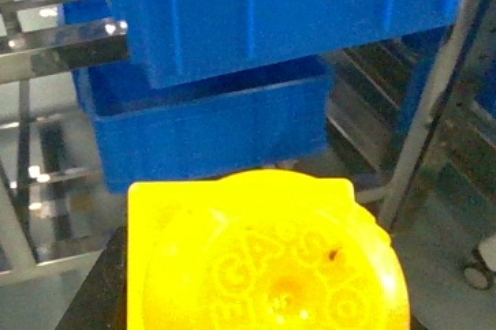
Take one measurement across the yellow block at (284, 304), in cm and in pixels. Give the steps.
Physical span ≈ 3.6 cm
Endpoints: (127, 304), (409, 304)
Span in pixels = 409 − 127 = 282 px
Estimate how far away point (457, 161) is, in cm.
100.6
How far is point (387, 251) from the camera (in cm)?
6.8
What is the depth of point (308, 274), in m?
0.06
